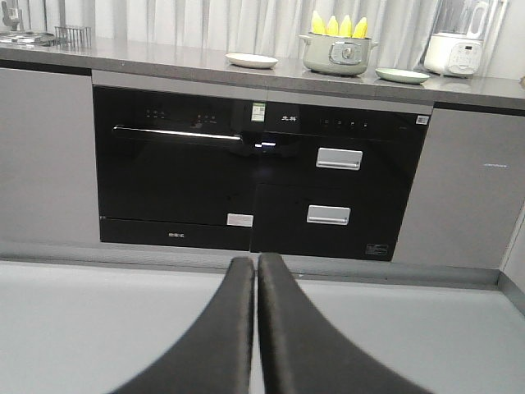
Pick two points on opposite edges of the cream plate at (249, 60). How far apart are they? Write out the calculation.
Real span ≈ 17.7 cm
Edge pixels: (227, 58), (276, 64)
Span in the image = √((276 − 227)² + (64 − 58)²) = 49 px
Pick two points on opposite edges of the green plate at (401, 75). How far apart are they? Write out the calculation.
Real span ≈ 17.8 cm
Edge pixels: (375, 72), (426, 79)
Span in the image = √((426 − 375)² + (79 − 72)²) = 51 px
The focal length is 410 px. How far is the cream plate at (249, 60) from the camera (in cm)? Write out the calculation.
Depth = focal length × real span ÷ span in the image = 410 × 17.7 ÷ 49 = 148.1 cm
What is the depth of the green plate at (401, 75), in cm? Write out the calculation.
Depth = focal length × real span ÷ span in the image = 410 × 17.8 ÷ 51 = 143.1 cm
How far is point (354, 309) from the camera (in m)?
1.54
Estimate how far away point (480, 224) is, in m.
1.63
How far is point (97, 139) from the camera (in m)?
1.42
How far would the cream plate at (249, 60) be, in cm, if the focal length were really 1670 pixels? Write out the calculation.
Depth = focal length × real span ÷ span in the image = 1670 × 17.7 ÷ 49 = 603.2 cm
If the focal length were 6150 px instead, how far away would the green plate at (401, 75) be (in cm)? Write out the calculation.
Depth = focal length × real span ÷ span in the image = 6150 × 17.8 ÷ 51 = 2146.5 cm
